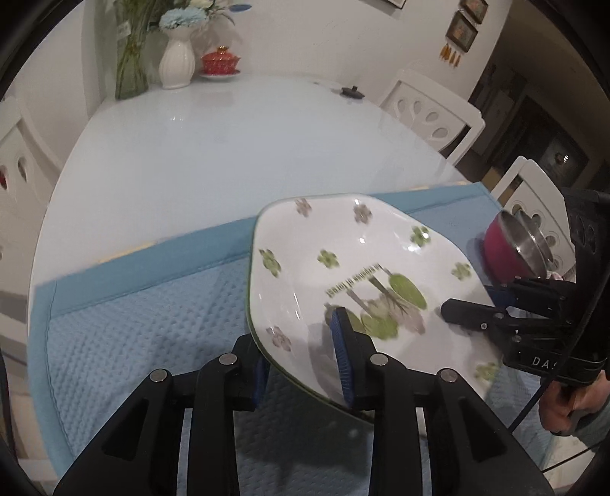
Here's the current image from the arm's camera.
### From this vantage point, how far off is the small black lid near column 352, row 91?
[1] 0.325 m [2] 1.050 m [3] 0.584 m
[3]

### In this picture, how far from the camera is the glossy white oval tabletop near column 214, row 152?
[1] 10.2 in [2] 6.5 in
[1]

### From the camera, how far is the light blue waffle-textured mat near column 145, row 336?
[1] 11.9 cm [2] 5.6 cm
[1]

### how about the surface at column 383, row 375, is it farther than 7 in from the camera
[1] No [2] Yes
[1]

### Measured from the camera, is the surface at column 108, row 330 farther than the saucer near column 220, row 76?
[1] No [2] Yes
[1]

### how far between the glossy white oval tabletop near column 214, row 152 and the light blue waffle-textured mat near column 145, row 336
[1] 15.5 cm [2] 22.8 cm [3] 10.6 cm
[2]

